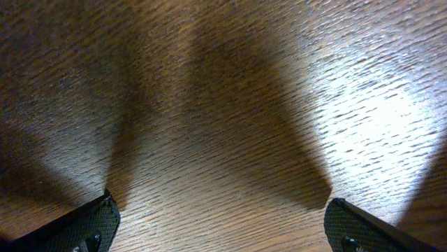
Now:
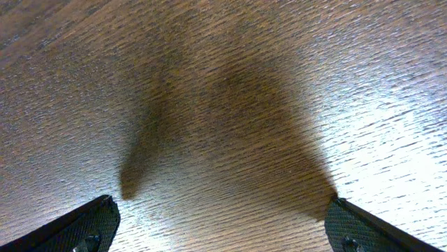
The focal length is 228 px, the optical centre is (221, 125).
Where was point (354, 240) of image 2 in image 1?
on the gripper
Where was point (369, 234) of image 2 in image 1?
on the gripper
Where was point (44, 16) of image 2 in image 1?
out of view
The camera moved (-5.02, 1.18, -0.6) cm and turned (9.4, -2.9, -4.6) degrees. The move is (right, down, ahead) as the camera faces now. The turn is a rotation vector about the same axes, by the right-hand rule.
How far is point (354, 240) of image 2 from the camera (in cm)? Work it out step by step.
In image 1: it moves with the camera, so can't triangulate
Depth by eye ≈ 7.8 cm
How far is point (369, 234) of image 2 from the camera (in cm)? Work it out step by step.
In image 1: it moves with the camera, so can't triangulate
Depth by eye ≈ 6.9 cm
